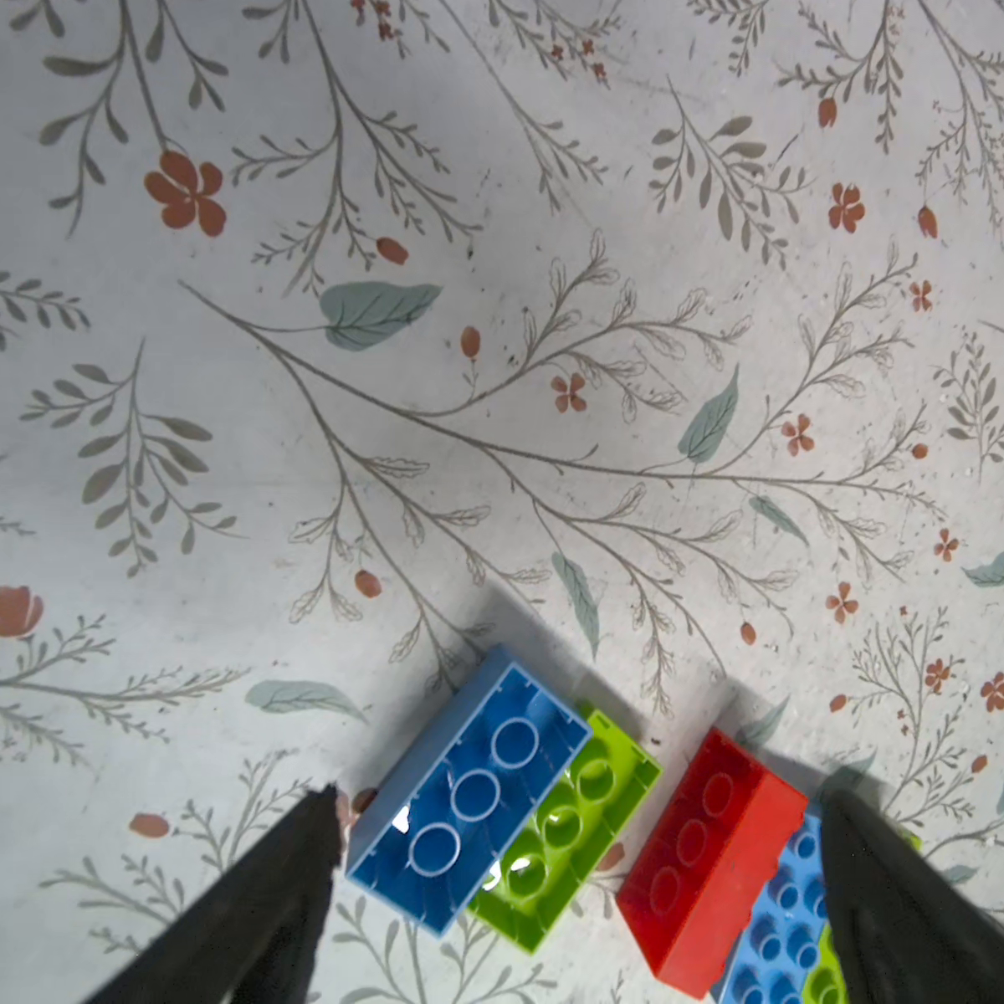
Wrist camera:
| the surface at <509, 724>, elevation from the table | 1.8 centimeters |
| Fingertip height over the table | 8.0 centimeters |
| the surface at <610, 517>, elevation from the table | 0.0 centimeters |
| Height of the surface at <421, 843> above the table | 1.8 centimeters |
